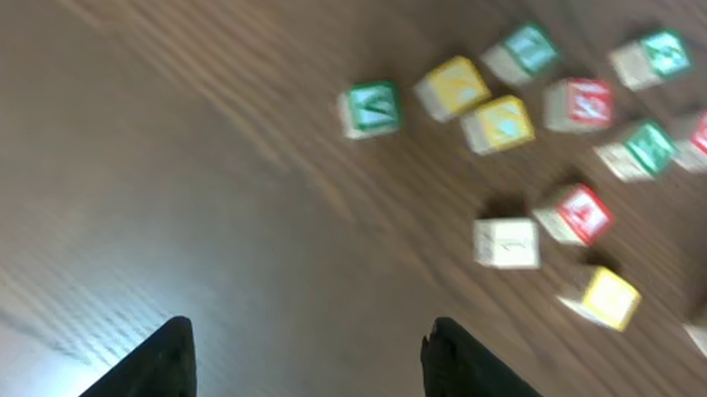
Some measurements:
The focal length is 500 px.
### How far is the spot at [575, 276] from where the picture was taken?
The camera is 37.6 centimetres from the spot at [575, 276].

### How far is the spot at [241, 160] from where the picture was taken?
The camera is 34.3 centimetres from the spot at [241, 160].

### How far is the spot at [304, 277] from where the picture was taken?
The camera is 34.7 centimetres from the spot at [304, 277].

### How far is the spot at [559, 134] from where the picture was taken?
The camera is 38.6 centimetres from the spot at [559, 134].

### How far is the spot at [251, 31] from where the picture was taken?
The camera is 34.8 centimetres from the spot at [251, 31].

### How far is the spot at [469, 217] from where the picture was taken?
The camera is 37.0 centimetres from the spot at [469, 217].

